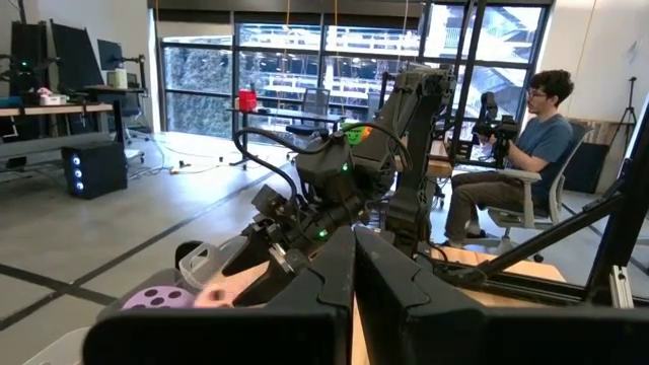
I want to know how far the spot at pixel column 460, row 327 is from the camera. Close to 0.04 m.
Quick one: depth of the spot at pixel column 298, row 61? 4.74 m, roughly.
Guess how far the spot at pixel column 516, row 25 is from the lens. It's about 4.01 m away.
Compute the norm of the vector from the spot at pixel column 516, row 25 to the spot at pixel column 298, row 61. Estimated: 2.85 m.
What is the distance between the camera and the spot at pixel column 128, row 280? Its depth is about 2.00 m.
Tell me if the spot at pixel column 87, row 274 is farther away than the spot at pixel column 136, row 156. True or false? false
